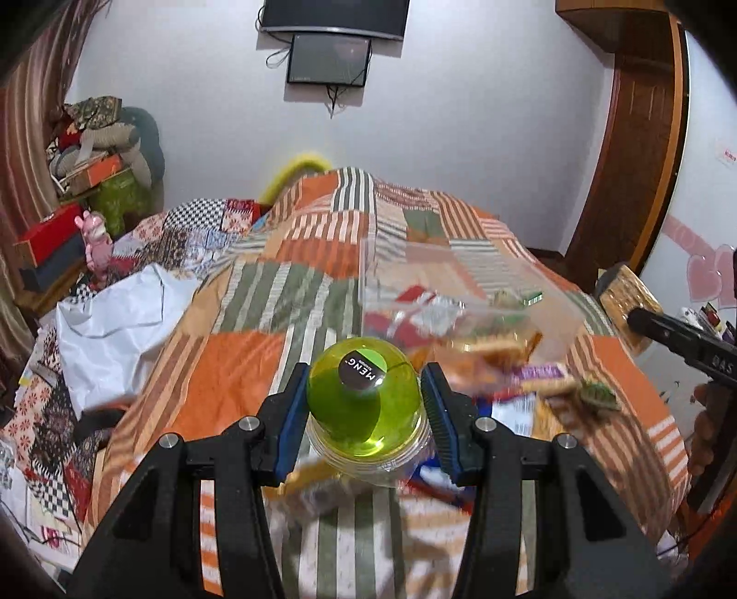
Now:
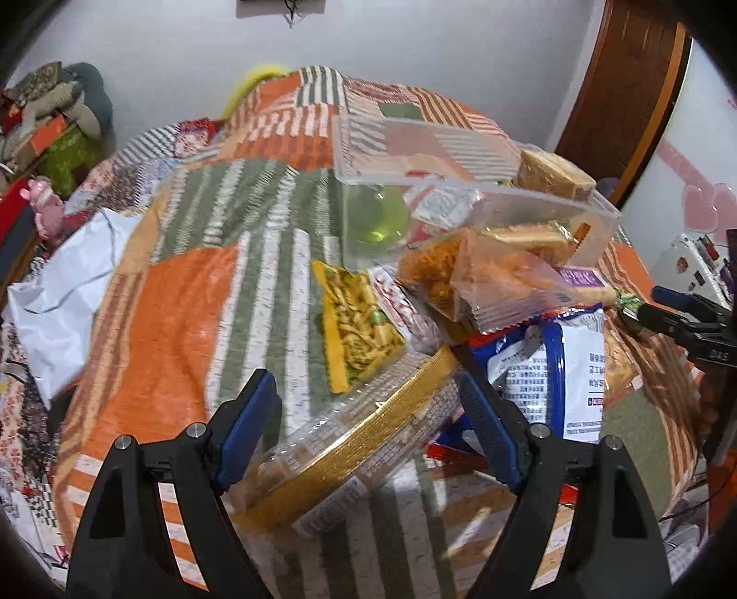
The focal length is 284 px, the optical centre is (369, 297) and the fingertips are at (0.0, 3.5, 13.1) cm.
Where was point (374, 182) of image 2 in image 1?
[387, 296]
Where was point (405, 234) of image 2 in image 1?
[403, 338]
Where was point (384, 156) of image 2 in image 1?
[403, 263]
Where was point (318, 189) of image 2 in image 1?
[346, 297]
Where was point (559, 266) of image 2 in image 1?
[520, 366]
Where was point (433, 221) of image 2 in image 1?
[425, 327]
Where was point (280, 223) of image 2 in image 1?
[316, 322]
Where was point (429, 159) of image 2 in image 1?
[440, 267]
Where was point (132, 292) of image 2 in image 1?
[194, 350]
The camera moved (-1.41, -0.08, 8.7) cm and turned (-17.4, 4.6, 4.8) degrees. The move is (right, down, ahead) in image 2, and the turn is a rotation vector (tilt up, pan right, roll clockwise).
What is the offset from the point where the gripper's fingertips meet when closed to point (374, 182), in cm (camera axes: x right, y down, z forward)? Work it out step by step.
Match in image 1: (387, 296)
Lens distortion: too large to triangulate
Estimated depth ~ 14.3 cm
Right of the camera ~ 0.3 cm
Down from the camera ~ -6.2 cm
From the fingertips = (right, down, depth) - fingertips = (0.3, -6.2, 14.3) - (0.0, 3.5, 13.1) = (0.3, -9.7, 1.2) cm
Would closing now pinch that exact spot? no
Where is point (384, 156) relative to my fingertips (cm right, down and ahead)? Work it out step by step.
Match in image 1: (403, 263)
Lens distortion: too large to triangulate
Estimated depth ~ 27.7 cm
Right of the camera ~ 1.6 cm
Down from the camera ~ -15.1 cm
From the fingertips = (right, down, depth) - fingertips = (1.6, -15.1, 27.7) - (0.0, 3.5, 13.1) = (1.6, -18.6, 14.6) cm
Would closing now pinch that exact spot? no
